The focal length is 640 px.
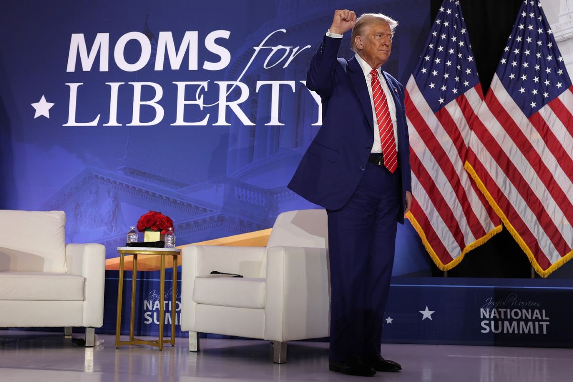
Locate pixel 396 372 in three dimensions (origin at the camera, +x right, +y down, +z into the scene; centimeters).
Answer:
(50, 83, 292)

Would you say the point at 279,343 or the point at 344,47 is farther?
the point at 344,47

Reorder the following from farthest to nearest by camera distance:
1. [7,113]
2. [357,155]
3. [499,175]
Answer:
[7,113] > [499,175] > [357,155]

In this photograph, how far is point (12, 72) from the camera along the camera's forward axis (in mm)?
5539

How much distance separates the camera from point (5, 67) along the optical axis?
555 centimetres

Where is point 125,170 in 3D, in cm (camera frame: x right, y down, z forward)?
(-133, -17, 530)

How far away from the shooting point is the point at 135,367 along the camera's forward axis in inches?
116

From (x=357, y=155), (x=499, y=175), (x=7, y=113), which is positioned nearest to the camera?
(x=357, y=155)

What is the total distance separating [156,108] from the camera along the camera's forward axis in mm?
5328

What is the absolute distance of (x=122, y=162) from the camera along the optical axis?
531cm

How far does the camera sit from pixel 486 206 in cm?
471

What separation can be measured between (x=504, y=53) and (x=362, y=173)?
265 centimetres

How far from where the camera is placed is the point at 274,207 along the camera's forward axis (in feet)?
16.6

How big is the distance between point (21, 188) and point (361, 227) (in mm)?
3646

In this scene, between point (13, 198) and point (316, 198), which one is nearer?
point (316, 198)

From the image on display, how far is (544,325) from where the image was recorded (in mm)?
4141

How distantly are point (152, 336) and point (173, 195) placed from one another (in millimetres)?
1288

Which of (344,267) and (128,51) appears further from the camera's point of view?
(128,51)

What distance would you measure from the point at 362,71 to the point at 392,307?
1.92 m

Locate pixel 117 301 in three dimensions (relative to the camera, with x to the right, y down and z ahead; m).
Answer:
(-1.13, 0.74, 4.27)

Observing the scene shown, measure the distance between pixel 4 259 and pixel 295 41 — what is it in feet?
9.05

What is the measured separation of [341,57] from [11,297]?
3.04 meters

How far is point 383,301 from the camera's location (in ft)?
9.52
